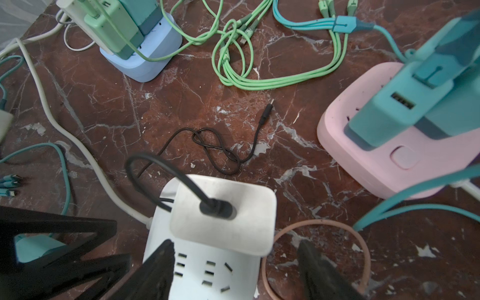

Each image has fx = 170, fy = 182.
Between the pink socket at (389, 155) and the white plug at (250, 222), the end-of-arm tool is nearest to the white plug.
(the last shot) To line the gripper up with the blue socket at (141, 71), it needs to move 12 cm left.
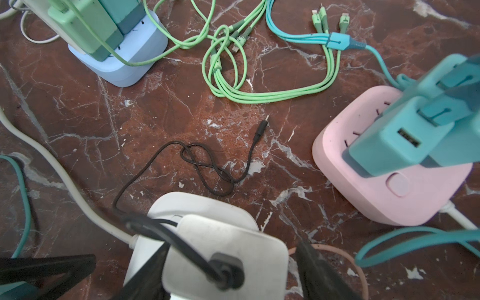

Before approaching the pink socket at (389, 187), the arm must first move 12 cm right and 0 cm up.
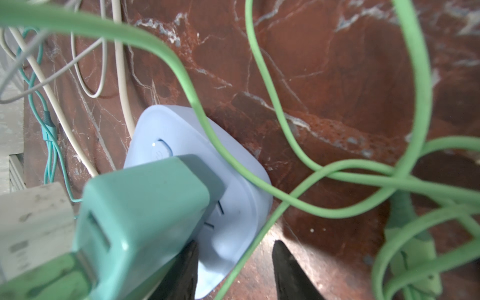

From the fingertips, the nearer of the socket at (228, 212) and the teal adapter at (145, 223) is the socket.
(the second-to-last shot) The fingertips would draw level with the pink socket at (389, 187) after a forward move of 4 cm.
